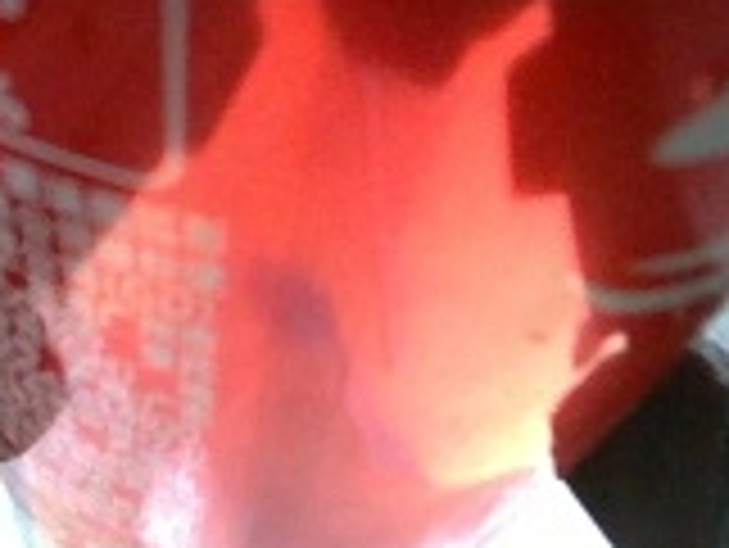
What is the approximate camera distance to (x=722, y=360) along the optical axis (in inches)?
3.23

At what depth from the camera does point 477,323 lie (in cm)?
5.4

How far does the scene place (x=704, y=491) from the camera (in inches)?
3.29

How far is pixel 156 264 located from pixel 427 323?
1.5cm

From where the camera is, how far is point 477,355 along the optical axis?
0.06 meters

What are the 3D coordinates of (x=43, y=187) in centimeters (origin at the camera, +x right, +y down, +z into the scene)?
(-1.6, -0.4, 4.6)

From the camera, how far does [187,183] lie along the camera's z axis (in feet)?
0.15

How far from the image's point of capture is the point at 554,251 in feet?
0.17

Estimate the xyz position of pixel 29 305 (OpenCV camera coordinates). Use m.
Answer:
(-0.019, 0.002, 0.053)

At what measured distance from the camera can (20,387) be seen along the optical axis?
0.06 meters

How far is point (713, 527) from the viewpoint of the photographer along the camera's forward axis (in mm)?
83

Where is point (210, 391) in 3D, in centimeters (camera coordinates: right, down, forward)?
(-0.9, 0.7, 5.6)

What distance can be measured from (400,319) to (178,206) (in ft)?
0.04

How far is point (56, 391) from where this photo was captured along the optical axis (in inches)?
2.32
